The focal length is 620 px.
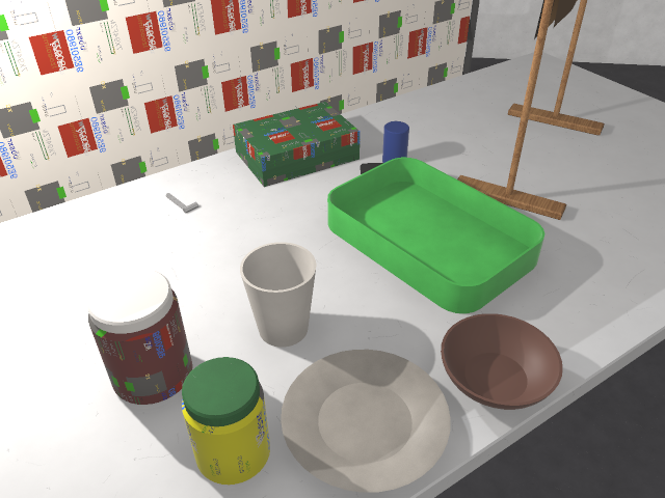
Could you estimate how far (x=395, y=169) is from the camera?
92.8 centimetres

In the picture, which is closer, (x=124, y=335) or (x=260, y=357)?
(x=124, y=335)

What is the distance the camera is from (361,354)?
66.5 centimetres

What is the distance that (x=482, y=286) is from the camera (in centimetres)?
71.1

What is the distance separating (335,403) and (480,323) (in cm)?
18.5

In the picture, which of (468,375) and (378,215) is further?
(378,215)

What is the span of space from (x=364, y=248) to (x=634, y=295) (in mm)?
336

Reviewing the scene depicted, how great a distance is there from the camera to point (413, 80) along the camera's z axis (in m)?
1.500

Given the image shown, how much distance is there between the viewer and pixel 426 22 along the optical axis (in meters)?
1.426

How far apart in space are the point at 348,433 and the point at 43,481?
0.286 meters

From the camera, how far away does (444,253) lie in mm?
812

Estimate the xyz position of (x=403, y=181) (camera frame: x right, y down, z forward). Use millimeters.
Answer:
(109, -104, 944)

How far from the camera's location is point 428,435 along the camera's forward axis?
591mm

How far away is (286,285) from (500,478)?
1121 millimetres

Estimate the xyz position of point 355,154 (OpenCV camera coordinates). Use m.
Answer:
(0.037, -0.152, 0.990)

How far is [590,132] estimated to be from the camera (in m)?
1.055

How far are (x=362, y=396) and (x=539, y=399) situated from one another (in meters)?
0.174

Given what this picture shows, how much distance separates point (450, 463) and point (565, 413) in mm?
1285

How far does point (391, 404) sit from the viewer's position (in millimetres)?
628

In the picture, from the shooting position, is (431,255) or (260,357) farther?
(431,255)

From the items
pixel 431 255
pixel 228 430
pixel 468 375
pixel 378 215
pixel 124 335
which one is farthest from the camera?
pixel 378 215

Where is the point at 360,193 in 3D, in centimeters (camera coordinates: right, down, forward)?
(4.0, -8.1, 90.0)

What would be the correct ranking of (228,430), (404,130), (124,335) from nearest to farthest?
(228,430) < (124,335) < (404,130)
